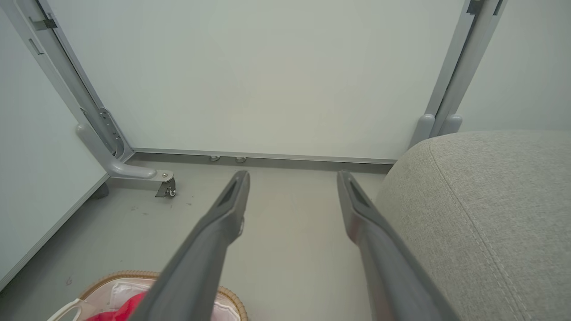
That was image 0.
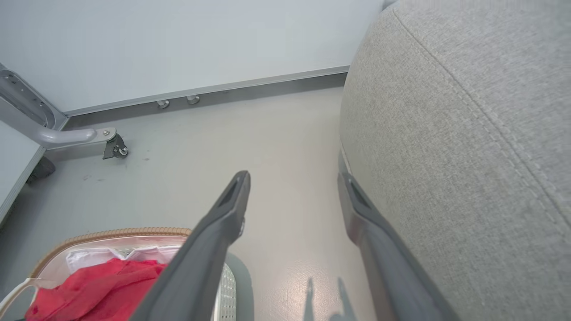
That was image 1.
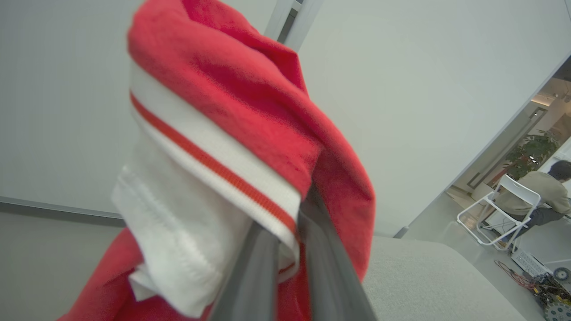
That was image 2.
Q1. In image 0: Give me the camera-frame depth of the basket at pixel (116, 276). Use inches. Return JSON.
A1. {"answer_in": 14.3}

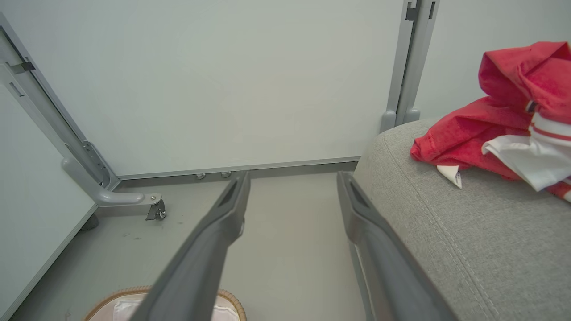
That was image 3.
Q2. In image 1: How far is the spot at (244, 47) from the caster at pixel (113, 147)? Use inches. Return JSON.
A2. {"answer_in": 16.9}

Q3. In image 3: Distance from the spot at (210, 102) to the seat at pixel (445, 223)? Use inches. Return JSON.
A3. {"answer_in": 23.4}

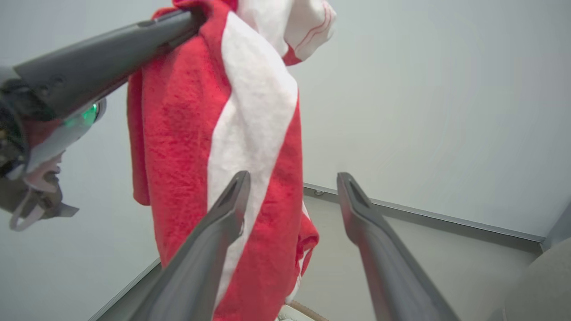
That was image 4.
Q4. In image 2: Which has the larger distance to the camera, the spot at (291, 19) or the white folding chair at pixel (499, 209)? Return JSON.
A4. {"answer": "white folding chair at pixel (499, 209)"}

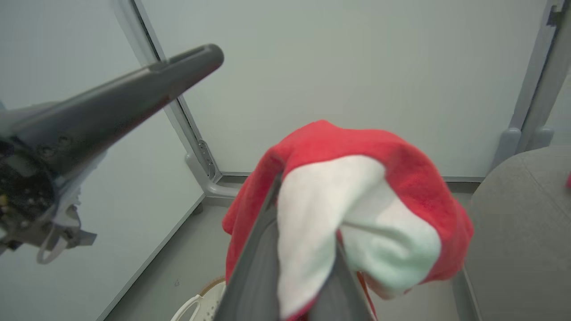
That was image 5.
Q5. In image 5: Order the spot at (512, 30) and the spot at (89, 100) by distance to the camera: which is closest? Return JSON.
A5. {"answer": "spot at (89, 100)"}

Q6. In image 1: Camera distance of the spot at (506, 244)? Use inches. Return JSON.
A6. {"answer_in": 4.5}

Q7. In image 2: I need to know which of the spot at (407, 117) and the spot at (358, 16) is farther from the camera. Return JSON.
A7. {"answer": "spot at (407, 117)"}

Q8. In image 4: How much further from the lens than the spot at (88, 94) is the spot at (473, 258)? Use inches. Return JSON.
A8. {"answer_in": 19.3}

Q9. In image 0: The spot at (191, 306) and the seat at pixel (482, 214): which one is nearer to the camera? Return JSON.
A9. {"answer": "spot at (191, 306)"}

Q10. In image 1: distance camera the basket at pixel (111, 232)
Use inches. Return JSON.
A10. {"answer_in": 12.4}

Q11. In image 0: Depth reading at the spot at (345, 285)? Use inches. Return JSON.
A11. {"answer_in": 18.7}

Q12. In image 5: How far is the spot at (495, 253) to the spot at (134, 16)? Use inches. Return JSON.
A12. {"answer_in": 36.3}

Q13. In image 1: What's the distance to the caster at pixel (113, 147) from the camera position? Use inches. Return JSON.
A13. {"answer_in": 22.3}

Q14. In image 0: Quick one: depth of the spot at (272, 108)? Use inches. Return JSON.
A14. {"answer_in": 24.1}

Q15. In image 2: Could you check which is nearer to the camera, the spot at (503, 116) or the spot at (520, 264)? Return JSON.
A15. {"answer": "spot at (503, 116)"}

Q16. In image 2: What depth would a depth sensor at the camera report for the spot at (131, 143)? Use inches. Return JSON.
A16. {"answer_in": 20.9}

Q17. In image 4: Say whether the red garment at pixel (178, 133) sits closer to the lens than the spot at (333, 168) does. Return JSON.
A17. {"answer": true}

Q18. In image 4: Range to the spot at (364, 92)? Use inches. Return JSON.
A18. {"answer_in": 22.2}

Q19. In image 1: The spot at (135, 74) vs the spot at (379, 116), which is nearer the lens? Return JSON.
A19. {"answer": "spot at (379, 116)"}

